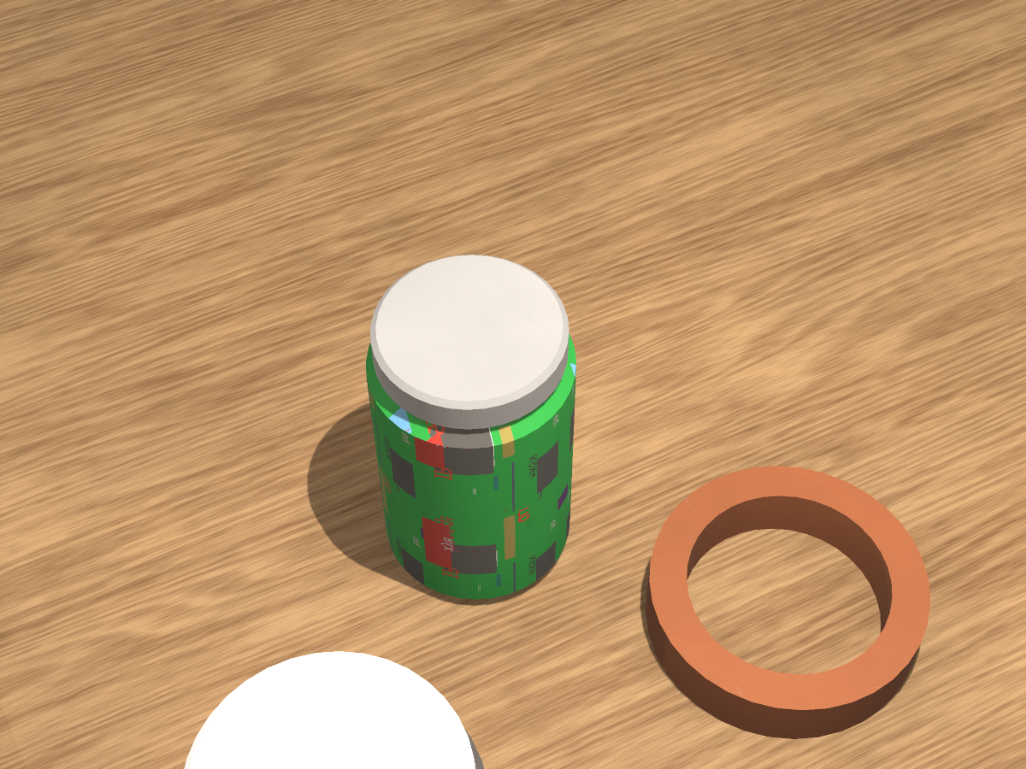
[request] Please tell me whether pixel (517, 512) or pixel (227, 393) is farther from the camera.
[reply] Pixel (227, 393)
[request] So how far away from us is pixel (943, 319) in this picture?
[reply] 709 mm
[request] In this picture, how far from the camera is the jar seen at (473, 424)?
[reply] 532 mm
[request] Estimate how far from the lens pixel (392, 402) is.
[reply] 546 mm
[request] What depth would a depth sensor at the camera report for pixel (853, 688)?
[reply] 577 mm
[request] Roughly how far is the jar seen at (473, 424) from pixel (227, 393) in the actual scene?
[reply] 189 mm
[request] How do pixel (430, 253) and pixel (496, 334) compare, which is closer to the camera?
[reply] Pixel (496, 334)
